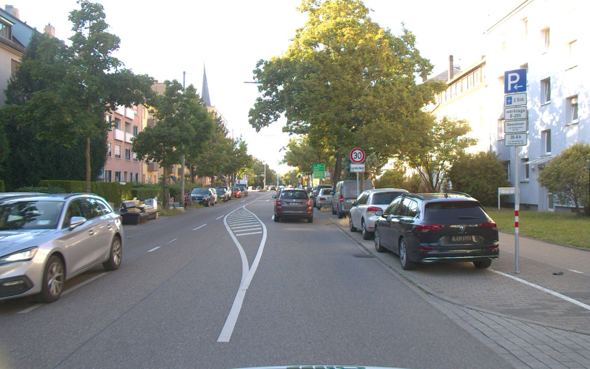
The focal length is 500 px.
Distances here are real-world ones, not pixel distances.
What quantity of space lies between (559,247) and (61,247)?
1148cm

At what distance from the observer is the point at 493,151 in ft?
105

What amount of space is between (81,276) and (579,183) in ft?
66.0

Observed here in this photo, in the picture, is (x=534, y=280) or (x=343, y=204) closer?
(x=534, y=280)

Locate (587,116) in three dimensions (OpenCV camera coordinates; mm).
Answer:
(13981, -3019, 24116)

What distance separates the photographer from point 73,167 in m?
30.4

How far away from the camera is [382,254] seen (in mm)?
11904

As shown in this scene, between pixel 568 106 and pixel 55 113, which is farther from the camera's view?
pixel 568 106

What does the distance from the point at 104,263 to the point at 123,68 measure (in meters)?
9.25

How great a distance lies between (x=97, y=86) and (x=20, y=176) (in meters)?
16.6

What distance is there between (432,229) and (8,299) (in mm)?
6951

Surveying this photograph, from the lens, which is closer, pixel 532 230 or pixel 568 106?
pixel 532 230

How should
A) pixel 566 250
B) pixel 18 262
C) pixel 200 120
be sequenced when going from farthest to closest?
pixel 200 120
pixel 566 250
pixel 18 262

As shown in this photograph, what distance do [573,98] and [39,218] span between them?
84.5 ft

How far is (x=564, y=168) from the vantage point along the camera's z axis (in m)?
20.4

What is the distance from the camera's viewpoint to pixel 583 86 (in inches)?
963

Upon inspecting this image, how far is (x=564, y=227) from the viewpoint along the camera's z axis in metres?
16.2

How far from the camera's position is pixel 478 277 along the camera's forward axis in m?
8.68

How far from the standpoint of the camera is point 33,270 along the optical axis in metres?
6.58

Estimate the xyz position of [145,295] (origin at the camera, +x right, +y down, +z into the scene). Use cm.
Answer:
(-217, 154, 700)

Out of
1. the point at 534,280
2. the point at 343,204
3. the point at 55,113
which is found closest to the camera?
the point at 534,280

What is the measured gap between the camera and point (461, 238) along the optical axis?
903 cm

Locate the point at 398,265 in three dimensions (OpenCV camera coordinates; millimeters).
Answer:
(2043, 1665, 10289)
